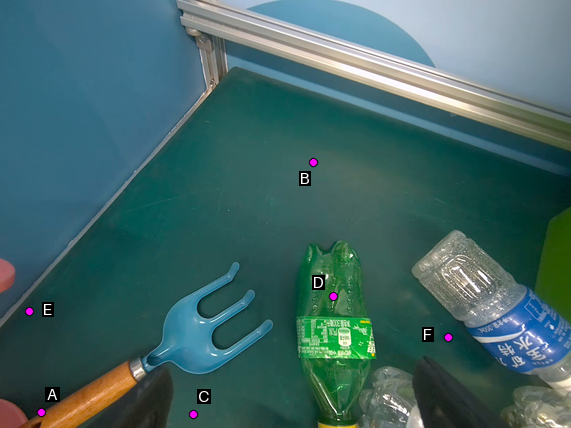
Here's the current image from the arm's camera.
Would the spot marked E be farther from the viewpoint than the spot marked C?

Yes.

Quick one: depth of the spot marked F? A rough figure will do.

The spot marked F sits 24cm from the camera.

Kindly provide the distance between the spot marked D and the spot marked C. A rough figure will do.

Going straight from the spot marked D to the spot marked C covers 15cm.

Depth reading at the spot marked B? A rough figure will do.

The distance between the lens and the spot marked B is 35cm.

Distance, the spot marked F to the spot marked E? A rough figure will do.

A string stretched from the spot marked F to the spot marked E would measure 41cm.

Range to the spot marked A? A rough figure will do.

The depth at the spot marked A is 18cm.

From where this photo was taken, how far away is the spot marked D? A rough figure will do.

Relative to the camera, the spot marked D sits at a depth of 21cm.

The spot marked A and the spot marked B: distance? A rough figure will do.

From the spot marked A to the spot marked B it is 36cm.

